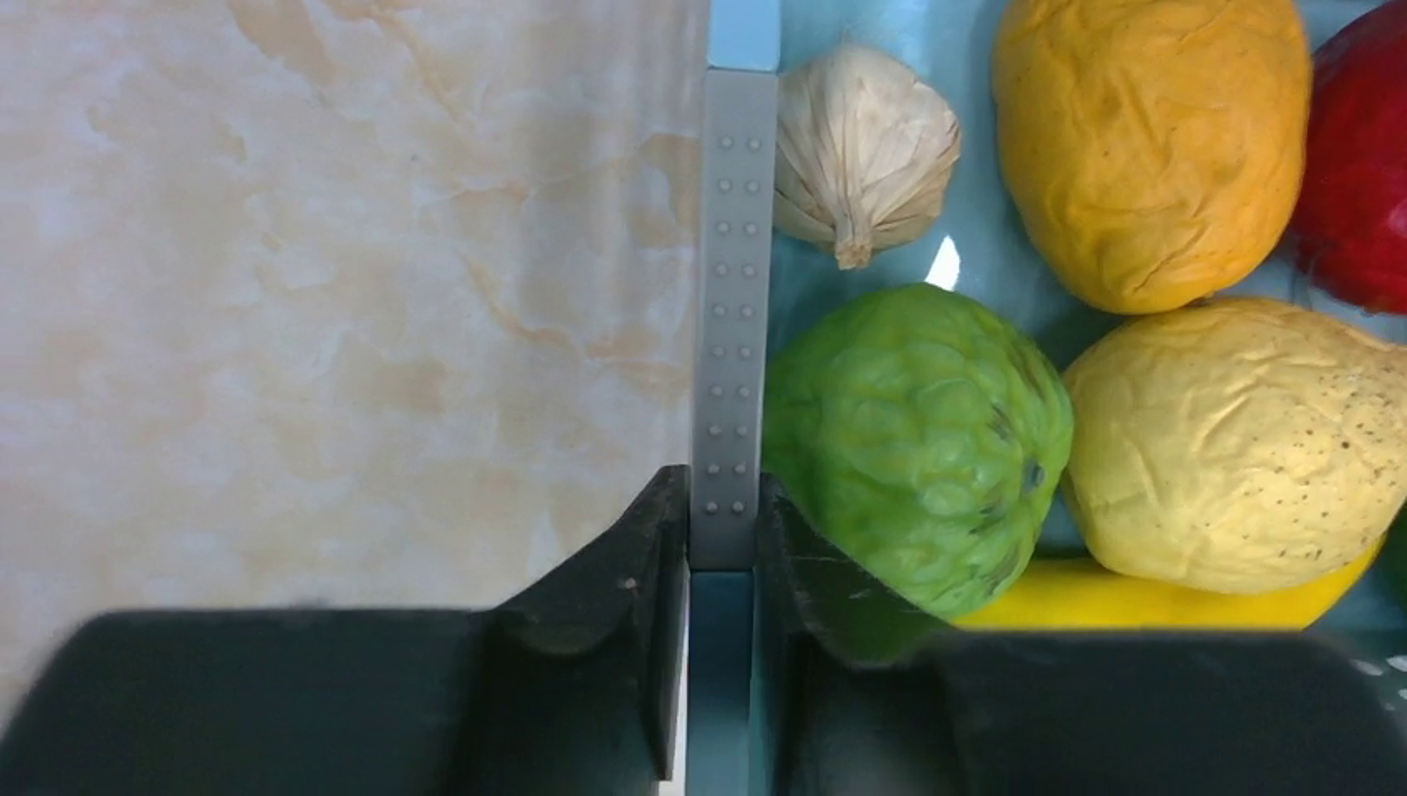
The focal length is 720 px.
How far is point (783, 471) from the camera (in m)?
0.147
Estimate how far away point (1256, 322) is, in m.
0.157
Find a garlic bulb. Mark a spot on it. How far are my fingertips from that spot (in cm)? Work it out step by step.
Where the fingertips would meet: pixel (715, 491), depth ≈ 14.9 cm
Garlic bulb: pixel (863, 150), depth ≈ 14.7 cm
Ahead = object depth − fingertip depth = 14.7 − 14.9 = -0.2 cm
Right of the fingertips ≈ 3.1 cm
Down from the fingertips ≈ -7.0 cm
Total distance = √(ahead² + right² + down²) = √((-0.2)² + 3.1² + (-7.0)²) = 7.7 cm
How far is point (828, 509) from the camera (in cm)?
13.9
